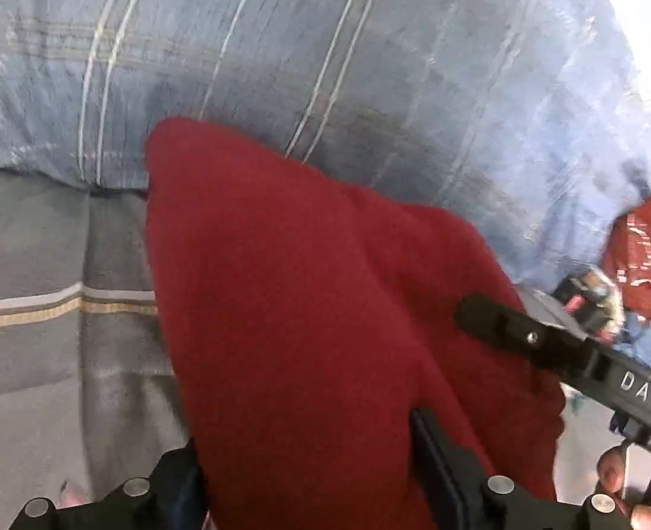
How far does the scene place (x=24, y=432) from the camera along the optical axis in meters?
0.110

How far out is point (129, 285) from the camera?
185 mm

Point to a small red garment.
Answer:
(302, 340)

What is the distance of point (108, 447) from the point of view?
0.127 m

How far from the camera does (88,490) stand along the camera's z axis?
11.0 cm

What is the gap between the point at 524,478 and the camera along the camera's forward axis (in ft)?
0.350

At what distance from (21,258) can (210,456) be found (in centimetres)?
16.7

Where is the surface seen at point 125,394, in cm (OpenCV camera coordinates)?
(-9.3, 5.8, 14.6)

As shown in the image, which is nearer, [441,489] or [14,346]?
[441,489]

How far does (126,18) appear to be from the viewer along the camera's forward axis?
0.577ft

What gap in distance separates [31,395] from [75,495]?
51 mm

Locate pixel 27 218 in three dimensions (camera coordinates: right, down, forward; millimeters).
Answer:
(-183, -35, 174)

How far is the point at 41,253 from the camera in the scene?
16.8 centimetres

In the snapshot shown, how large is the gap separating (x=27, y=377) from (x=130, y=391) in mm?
55

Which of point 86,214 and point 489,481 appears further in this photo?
point 86,214

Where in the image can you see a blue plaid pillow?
(255, 47)

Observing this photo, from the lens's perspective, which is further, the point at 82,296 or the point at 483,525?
the point at 82,296

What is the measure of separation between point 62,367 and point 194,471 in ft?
0.361

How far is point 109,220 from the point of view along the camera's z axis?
0.206 metres
